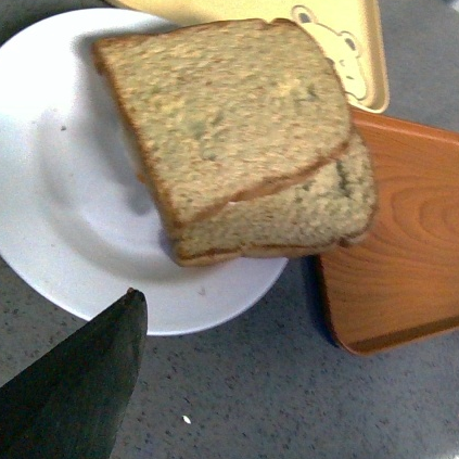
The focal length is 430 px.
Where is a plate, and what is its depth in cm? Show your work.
Position in the image: (41, 187)
Opposite edges: (27, 27), (178, 334)
Size in pixels = √((178 - 27)² + (334 - 27)²) = 342 px
Actual size ≈ 17.9 cm
Depth = focal length · actual size / size in pixels = 430 · 17.9 / 342 = 22.5 cm
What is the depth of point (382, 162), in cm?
43.2
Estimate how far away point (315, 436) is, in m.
0.29
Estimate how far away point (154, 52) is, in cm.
23.8
